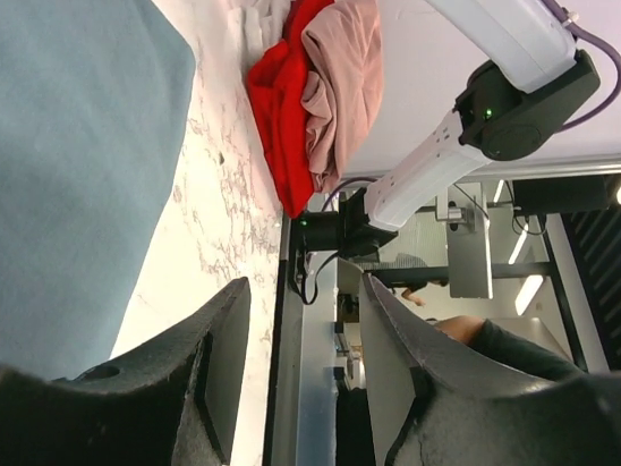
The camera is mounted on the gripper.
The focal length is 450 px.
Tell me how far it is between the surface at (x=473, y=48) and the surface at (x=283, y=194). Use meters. About 0.446 m
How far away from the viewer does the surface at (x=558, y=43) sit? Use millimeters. About 366 mm
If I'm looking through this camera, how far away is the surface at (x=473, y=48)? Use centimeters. About 76.1 cm
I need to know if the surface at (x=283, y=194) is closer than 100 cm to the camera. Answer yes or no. Yes
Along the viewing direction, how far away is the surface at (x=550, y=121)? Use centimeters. About 41.7 cm
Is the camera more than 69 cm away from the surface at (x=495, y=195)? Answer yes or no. Yes
